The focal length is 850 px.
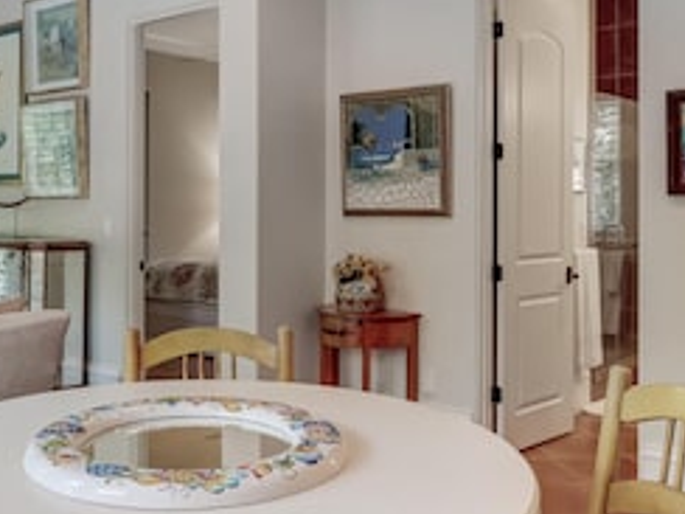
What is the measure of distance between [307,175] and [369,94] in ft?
1.77

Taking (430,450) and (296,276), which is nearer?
(430,450)

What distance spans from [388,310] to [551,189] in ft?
3.60

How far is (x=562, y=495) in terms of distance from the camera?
3797mm

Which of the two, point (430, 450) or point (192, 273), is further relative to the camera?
point (192, 273)

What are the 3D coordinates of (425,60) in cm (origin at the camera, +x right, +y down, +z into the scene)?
(40, -100, 426)

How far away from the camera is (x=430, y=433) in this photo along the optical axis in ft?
5.60

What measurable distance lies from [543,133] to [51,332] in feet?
9.19

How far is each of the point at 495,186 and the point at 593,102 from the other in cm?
173

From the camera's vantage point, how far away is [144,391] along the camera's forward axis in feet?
6.48

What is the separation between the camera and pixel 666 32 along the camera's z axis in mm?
3600

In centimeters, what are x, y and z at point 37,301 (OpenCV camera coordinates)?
(-185, 27, 499)

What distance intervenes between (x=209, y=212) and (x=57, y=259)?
8.47 feet

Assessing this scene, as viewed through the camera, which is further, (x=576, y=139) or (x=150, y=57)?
(x=150, y=57)

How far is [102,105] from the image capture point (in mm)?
4966

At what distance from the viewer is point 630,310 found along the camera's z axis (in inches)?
247

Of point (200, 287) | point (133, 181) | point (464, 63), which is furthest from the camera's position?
point (200, 287)

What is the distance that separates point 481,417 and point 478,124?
140 centimetres

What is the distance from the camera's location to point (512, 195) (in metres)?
4.33

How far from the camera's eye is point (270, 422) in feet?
5.55

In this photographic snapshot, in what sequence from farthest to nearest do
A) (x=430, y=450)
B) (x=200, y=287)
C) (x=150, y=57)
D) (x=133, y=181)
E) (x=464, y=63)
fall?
(x=150, y=57)
(x=200, y=287)
(x=133, y=181)
(x=464, y=63)
(x=430, y=450)

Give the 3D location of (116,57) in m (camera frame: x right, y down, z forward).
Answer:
(-1.35, -1.19, 4.86)

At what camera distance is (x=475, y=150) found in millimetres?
4142
